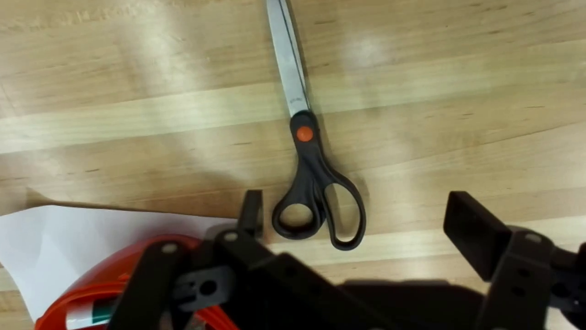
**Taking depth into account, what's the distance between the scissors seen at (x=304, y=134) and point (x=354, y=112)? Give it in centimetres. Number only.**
3.8

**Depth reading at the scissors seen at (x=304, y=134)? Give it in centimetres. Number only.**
22.4

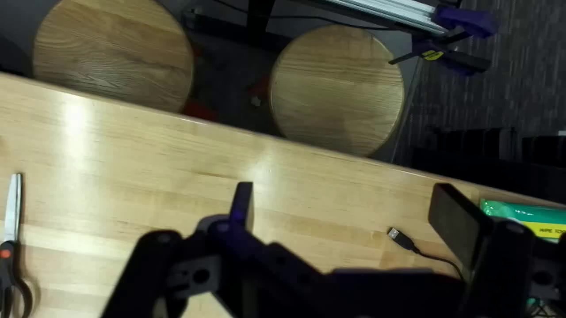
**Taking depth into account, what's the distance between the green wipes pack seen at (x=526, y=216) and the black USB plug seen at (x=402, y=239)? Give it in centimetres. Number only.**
18.6

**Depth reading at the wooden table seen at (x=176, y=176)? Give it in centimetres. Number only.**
42.6

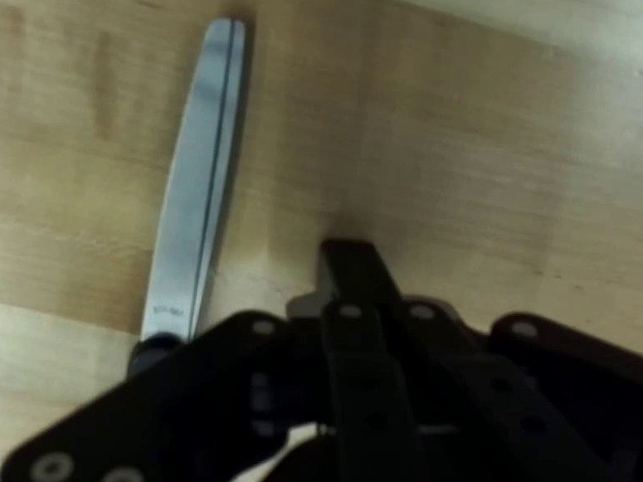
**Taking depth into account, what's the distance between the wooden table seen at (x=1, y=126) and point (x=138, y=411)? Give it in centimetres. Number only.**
9.3

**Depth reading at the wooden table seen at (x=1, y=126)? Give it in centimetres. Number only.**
14.5

